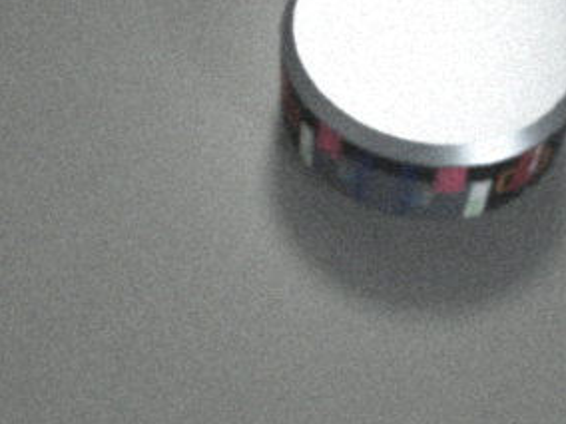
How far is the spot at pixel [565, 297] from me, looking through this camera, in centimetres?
About 26.4 cm
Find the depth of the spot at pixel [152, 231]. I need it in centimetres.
About 27.5 cm
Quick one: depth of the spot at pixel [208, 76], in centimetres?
About 30.3 cm
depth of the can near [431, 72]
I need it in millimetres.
About 259 mm
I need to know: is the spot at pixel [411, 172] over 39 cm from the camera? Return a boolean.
False
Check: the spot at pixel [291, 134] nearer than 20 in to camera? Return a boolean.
True
